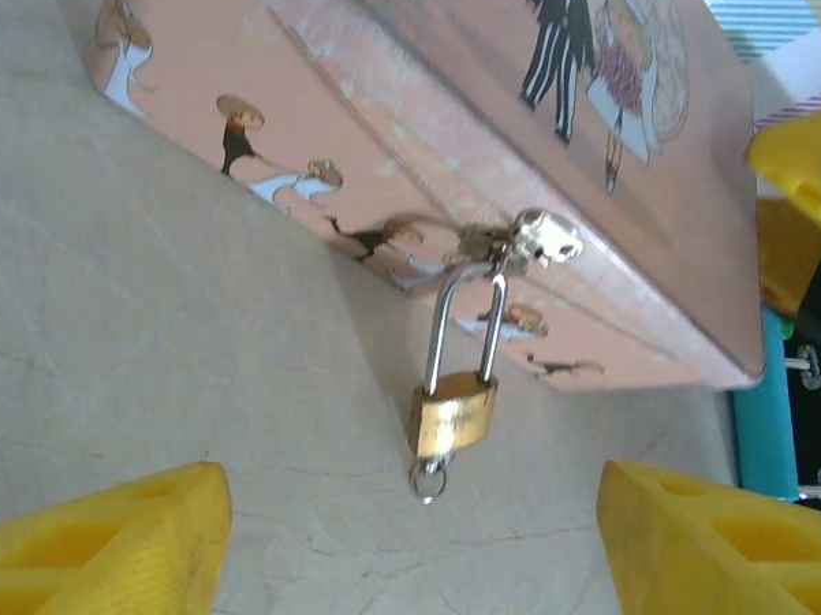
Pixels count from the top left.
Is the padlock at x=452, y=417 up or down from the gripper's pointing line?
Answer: Down.
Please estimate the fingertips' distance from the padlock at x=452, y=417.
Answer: 86 millimetres.
